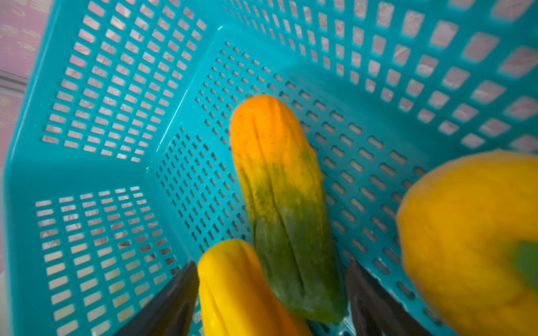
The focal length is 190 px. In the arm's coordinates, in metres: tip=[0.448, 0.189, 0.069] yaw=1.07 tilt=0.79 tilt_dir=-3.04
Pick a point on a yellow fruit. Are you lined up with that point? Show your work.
Yellow fruit: pixel (241, 291)
Going straight down, the gripper lands at: (274, 266)
Error right in the image ≈ -0.022 m
Error up in the image ≈ -0.016 m
Image right, in the arm's axes = (cos(yaw), sin(yaw)) = (cos(1.07), sin(1.07)) = (0.480, 0.877)
Image up, in the arm's axes = (-sin(yaw), cos(yaw)) = (-0.877, 0.480)
Move = error right × image right + error up × image up = -0.022 × (0.480, 0.877) + (-0.016) × (-0.877, 0.480) = (0.003, -0.027) m
Target = tip + move = (0.448, 0.189) + (0.003, -0.027) = (0.451, 0.162) m
Length of the move = √(0.003² + (-0.027)²) = 0.027 m
Lined up (within 0.02 m)? 0.027 ≥ 0.02, so no
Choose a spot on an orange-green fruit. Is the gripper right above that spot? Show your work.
Orange-green fruit: pixel (279, 189)
Going straight down, the gripper lands at: (274, 266)
Error right in the image ≈ 0.004 m
Error up in the image ≈ 0.038 m
Image right, in the arm's axes = (cos(yaw), sin(yaw)) = (cos(1.07), sin(1.07)) = (0.480, 0.877)
Image up, in the arm's axes = (-sin(yaw), cos(yaw)) = (-0.877, 0.480)
Move = error right × image right + error up × image up = 0.004 × (0.480, 0.877) + 0.038 × (-0.877, 0.480) = (-0.031, 0.022) m
Target = tip + move = (0.448, 0.189) + (-0.031, 0.022) = (0.417, 0.211) m
Length of the move = √((-0.031)² + 0.022²) = 0.038 m
Lined up (within 0.02 m)? 0.038 ≥ 0.02, so no
